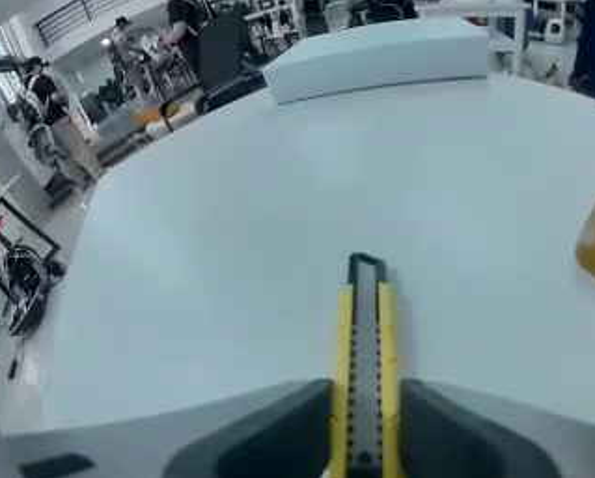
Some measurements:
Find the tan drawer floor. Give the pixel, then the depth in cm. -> I don't see the tan drawer floor anywhere in the frame.
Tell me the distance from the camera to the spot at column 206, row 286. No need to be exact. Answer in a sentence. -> I'd say 20 centimetres.
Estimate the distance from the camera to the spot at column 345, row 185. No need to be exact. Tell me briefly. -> 22 centimetres, roughly.
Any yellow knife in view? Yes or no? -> yes
